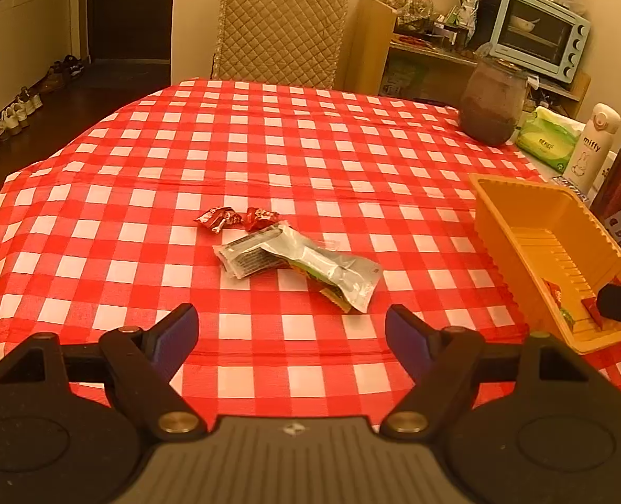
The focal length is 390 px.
Operator: am i right that the spot at pixel (x=111, y=351) is further from camera than the spot at pixel (x=84, y=0)
Return a boolean.
Robot: false
Operator: Tell me if the spot at pixel (x=407, y=63) is nearer to the camera than 0.7 m. Return a boolean.
Robot: false
Operator: Find the distance between the spot at pixel (x=366, y=249) and the camera. Use metres. Round it.
Robot: approx. 0.4 m
